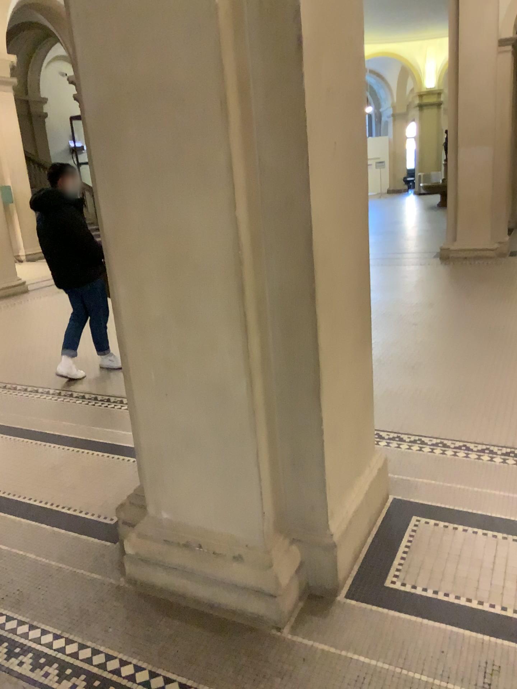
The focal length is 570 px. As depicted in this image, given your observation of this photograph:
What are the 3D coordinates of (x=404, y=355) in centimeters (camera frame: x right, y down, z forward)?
(120, 15, 468)

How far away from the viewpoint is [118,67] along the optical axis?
1.80m

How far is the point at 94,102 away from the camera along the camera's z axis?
189 centimetres

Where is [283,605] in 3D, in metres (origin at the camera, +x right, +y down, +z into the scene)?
(0.09, 0.96, 2.04)

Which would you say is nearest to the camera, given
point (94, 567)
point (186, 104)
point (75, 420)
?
point (186, 104)

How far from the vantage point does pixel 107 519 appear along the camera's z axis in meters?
2.78

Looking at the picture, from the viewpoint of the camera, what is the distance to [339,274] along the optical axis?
2.12 metres

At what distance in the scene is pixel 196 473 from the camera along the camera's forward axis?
2.15 meters

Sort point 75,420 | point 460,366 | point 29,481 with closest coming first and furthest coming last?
1. point 29,481
2. point 75,420
3. point 460,366

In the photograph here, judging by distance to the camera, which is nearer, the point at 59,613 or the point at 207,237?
the point at 207,237

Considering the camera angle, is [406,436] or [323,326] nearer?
[323,326]

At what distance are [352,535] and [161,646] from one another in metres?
0.85

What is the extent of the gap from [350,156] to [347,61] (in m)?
0.33

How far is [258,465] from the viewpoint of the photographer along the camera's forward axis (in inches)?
79.9

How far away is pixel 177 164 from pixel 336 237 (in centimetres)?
64

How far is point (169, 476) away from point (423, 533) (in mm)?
1123

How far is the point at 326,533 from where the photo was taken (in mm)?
2162

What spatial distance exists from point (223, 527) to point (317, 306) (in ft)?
2.99

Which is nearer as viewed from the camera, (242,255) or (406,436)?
(242,255)

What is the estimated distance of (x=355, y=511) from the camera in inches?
94.1

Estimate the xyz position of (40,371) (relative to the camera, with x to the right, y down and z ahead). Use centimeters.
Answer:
(-189, 30, 496)

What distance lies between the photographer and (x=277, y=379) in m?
2.03

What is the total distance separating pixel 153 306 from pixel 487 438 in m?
2.17
